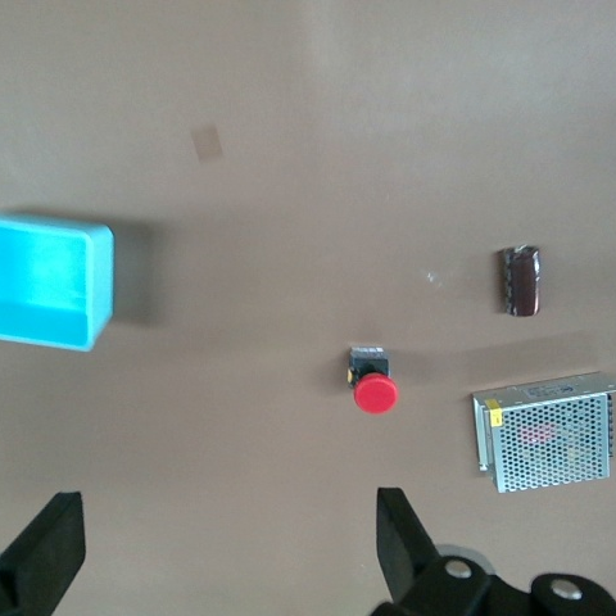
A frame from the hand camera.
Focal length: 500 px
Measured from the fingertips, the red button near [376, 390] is two hundred ninety-four millimetres away.
